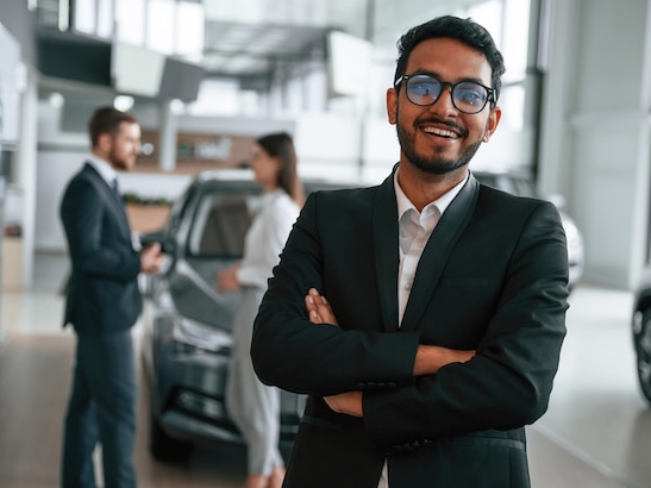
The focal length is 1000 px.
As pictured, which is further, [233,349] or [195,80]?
[195,80]

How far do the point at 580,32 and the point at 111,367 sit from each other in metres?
16.4

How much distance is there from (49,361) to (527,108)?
1378 cm

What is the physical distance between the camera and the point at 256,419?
13.8 feet

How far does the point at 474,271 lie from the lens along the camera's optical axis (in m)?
1.74

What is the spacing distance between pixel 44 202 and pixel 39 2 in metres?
7.13

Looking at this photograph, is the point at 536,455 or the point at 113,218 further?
the point at 536,455

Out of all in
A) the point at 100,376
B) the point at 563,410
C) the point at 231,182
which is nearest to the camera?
the point at 100,376

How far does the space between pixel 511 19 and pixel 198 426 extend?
15321 millimetres

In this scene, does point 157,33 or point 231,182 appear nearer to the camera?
point 231,182

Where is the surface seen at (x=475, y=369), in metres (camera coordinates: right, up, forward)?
(0.25, -0.21, 1.69)

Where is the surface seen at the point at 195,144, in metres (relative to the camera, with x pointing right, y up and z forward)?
(-2.36, 1.81, 18.23)

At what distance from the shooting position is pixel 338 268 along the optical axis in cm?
181

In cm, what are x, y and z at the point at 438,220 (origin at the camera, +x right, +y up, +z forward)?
(20, 4, 180)

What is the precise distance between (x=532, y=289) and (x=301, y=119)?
1724 cm

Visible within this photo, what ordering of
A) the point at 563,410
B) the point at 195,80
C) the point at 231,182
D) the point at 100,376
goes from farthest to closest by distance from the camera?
the point at 195,80, the point at 563,410, the point at 231,182, the point at 100,376

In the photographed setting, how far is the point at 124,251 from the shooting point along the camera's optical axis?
4.05 meters

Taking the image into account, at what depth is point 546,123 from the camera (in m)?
19.3

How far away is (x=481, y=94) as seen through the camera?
5.81ft

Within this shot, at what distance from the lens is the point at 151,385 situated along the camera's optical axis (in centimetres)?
504

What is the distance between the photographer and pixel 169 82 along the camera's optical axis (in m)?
14.9

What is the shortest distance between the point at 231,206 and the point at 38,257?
12.4m

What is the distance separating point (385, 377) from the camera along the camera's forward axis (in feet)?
5.65
